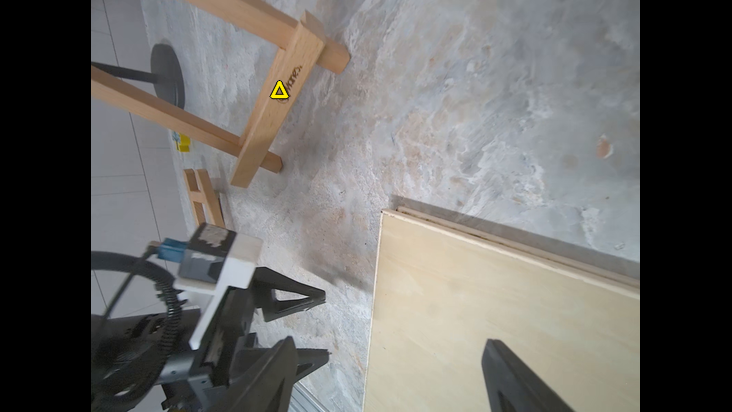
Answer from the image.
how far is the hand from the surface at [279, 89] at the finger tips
20.5 cm.

